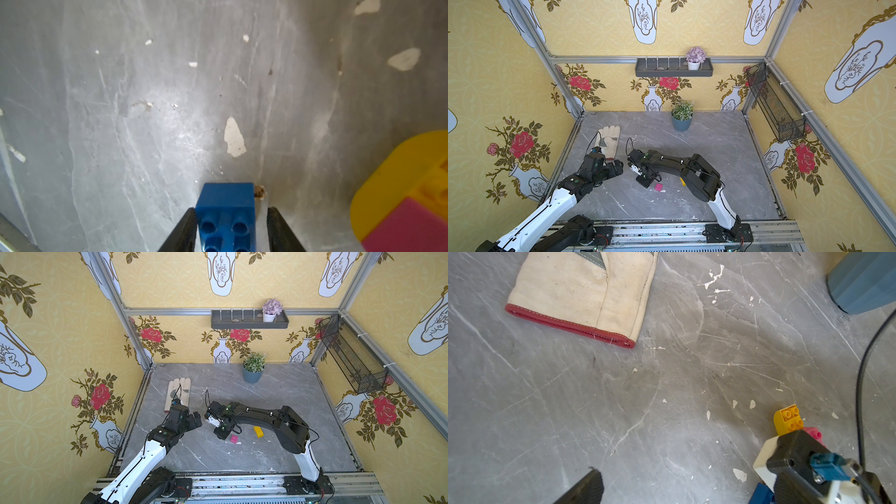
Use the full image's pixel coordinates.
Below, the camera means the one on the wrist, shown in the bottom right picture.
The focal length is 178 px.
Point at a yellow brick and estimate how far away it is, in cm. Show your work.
Location: (788, 418)
Endpoints: (774, 424), (800, 416)
Span in the image = sqrt((800 - 774)^2 + (424 - 416)^2) = 27 px
Actual span: about 3.7 cm
Distance = focal length * actual span / span in the image = 178 * 3.7 / 27 = 24.4 cm
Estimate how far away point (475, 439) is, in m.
0.157
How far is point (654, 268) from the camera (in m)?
0.245
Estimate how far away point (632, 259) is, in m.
0.228
